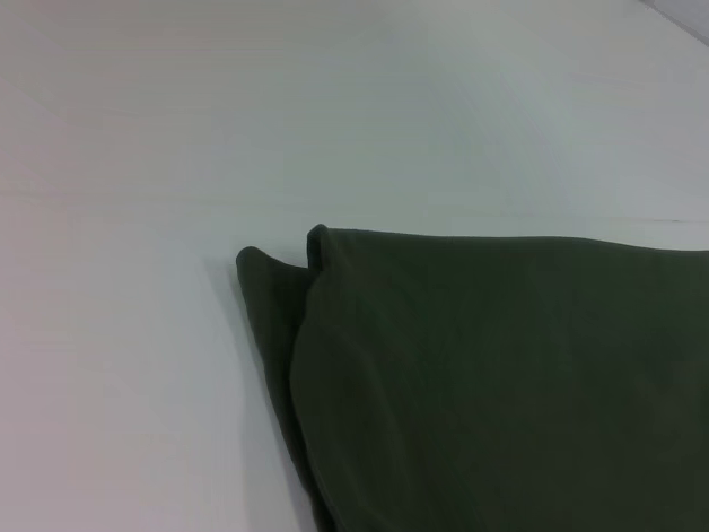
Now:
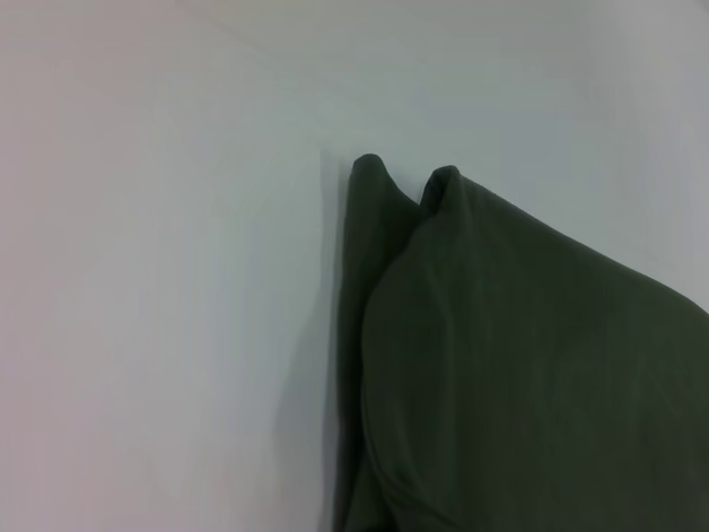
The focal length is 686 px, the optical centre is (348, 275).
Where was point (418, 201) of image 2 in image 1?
[305, 265]
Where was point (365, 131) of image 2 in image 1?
[236, 228]
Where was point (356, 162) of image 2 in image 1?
[236, 259]
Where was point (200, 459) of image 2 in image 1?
out of view
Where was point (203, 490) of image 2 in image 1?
out of view
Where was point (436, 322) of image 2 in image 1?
[355, 363]
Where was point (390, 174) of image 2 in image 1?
[272, 254]
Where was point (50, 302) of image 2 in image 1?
out of view
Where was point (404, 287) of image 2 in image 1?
[316, 346]
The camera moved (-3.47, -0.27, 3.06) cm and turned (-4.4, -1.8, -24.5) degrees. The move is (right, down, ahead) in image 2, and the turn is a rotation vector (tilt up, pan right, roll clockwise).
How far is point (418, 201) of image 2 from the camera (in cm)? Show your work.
Same point in image 1: (305, 265)
Lens distortion: small
Corrected for the turn = (305, 265) rotated by (4.4, 1.8, 24.5) degrees = (345, 201)
Disparity in x = 345 − 418 = -73 px
Pixels from centre = 345 − 348 = -3 px
Depth = (focal length × move right − pixels from centre × move ahead) / disparity = (686 × (-3.47) − (-3) × 3.06) / (-73) = (-2380.42 − (-9.18)) / (-73) = -2371.24 / (-73) = 32.5 cm
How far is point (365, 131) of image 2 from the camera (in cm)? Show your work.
Same point in image 1: (236, 228)
Lens distortion: small
Corrected for the turn = (236, 228) rotated by (4.4, 1.8, 24.5) degrees = (297, 138)
Disparity in x = 297 − 365 = -68 px
Pixels from centre = 297 − 348 = -51 px
Depth = (focal length × move right − pixels from centre × move ahead) / disparity = (686 × (-3.47) − (-51) × 3.06) / (-68) = (-2380.42 − (-156.06)) / (-68) = -2224.36 / (-68) = 32.7 cm
